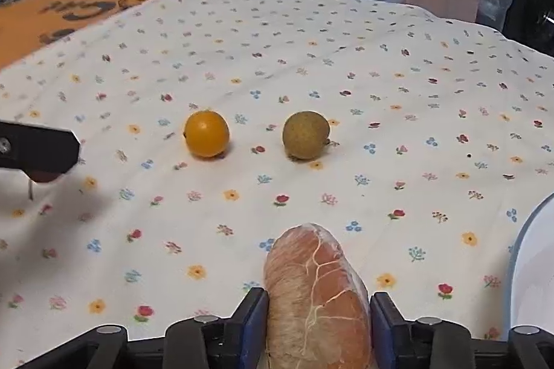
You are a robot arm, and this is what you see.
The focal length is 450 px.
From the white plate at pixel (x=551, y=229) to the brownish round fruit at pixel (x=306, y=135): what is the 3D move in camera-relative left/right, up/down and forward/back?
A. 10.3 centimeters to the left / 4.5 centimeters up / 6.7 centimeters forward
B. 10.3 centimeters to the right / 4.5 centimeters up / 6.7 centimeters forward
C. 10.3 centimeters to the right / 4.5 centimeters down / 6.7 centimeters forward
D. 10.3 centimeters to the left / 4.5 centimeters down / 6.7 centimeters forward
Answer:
A. 10.3 centimeters to the left / 4.5 centimeters up / 6.7 centimeters forward
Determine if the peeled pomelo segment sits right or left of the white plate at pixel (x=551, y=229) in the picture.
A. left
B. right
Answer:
A. left
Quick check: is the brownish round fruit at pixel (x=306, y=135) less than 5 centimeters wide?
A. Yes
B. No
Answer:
A. Yes
